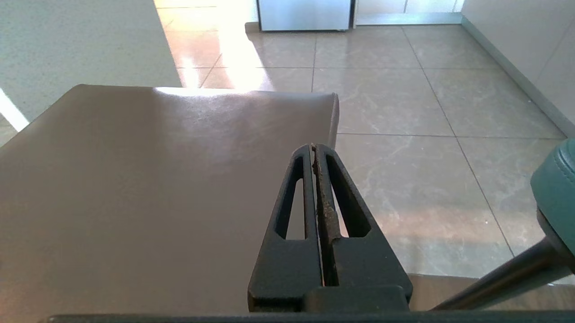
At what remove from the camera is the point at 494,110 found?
1260 millimetres

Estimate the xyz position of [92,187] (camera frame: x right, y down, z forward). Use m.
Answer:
(-0.181, 0.022, 0.258)

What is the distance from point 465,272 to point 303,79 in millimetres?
1168

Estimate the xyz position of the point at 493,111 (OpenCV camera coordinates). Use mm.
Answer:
(884, -228, 1256)

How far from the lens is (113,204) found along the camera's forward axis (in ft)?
0.80

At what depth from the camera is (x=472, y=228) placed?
864 mm

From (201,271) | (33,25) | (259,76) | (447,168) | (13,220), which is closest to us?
(201,271)

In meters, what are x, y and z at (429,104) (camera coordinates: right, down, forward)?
(0.636, -0.276, 1.328)

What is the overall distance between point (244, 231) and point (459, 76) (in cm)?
164.4

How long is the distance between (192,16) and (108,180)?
2681mm

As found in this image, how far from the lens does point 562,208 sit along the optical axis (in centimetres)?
24.9

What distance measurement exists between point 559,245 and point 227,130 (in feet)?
1.10

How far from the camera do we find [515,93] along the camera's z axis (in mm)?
1342

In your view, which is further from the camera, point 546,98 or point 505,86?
point 505,86

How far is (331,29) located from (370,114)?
102.8 centimetres

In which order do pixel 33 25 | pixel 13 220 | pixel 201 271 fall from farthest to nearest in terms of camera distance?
pixel 33 25, pixel 13 220, pixel 201 271

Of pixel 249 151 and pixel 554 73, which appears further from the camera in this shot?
pixel 554 73

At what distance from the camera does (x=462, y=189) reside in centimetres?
96.6

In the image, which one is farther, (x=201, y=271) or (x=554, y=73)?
(x=554, y=73)

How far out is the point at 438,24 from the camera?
6.527ft

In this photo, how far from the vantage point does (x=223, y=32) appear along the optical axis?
216.0 cm

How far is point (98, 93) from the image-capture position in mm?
380

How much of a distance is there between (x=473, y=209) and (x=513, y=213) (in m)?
0.12
